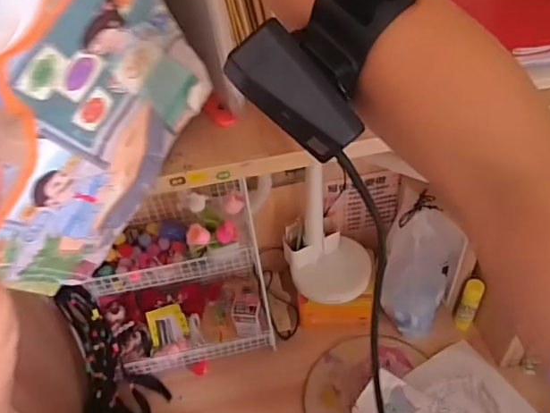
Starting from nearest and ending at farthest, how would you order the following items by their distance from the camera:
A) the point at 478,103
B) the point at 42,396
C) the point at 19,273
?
1. the point at 478,103
2. the point at 19,273
3. the point at 42,396

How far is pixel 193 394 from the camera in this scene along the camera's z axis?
2.720 ft

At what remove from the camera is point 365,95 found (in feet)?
0.822

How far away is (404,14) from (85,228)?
0.787ft

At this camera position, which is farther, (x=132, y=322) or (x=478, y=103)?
(x=132, y=322)

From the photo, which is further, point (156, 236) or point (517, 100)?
point (156, 236)

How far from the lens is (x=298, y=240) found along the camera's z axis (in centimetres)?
85.1

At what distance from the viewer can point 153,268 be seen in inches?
29.80

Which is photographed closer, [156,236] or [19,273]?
[19,273]

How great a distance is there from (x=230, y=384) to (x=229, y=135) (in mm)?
548

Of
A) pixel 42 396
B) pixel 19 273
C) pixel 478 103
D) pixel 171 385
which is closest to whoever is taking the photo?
pixel 478 103

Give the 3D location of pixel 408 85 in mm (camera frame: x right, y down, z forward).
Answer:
(63, -57, 233)

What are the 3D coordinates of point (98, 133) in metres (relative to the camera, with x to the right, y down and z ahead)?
(-0.106, -0.044, 0.309)

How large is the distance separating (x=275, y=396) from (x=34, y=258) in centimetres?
59.5

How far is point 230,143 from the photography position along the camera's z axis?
42.0 cm

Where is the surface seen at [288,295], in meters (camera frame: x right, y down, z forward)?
(0.026, 0.168, 0.933)

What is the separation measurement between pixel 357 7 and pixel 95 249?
245 mm

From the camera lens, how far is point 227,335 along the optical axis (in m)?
0.878

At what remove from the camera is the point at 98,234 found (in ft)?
1.168

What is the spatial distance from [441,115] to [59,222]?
0.231m

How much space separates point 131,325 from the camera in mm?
878

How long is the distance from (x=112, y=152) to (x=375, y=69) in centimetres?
17.9

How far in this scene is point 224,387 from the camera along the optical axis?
833 millimetres
